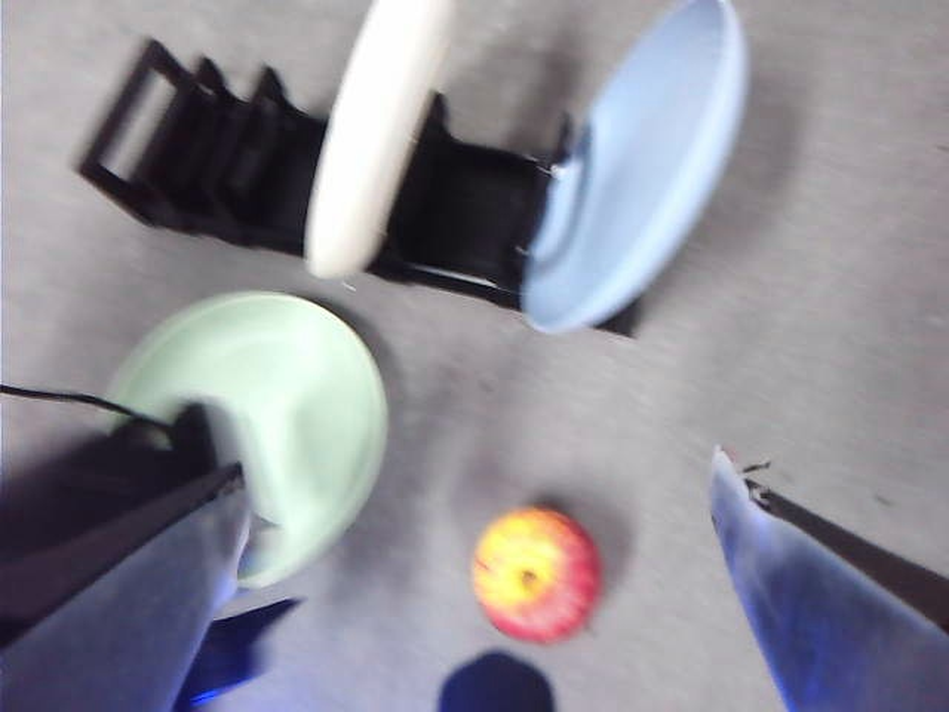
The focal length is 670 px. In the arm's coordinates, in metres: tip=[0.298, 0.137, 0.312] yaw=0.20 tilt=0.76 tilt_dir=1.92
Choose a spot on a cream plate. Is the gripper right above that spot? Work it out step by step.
Cream plate: at (372, 135)
Spot straight below the gripper: (542, 570)
Gap right in the picture ≈ -0.071 m
Gap up in the picture ≈ 0.192 m
Picture right, in the arm's axes = (cos(yaw), sin(yaw)) = (cos(0.20), sin(0.20)) = (0.980, 0.199)
Picture up, in the arm's axes = (-sin(yaw), cos(yaw)) = (-0.199, 0.980)
Move = gap right × picture right + gap up × picture up = -0.071 × (0.980, 0.199) + 0.192 × (-0.199, 0.980) = (-0.108, 0.174) m
Goal = tip + move = (0.298, 0.137) + (-0.108, 0.174) = (0.190, 0.311) m
Distance to move = √((-0.108)² + 0.174²) = 0.205 m
Lined up (within 0.02 m)? 0.205 ≥ 0.02, so no
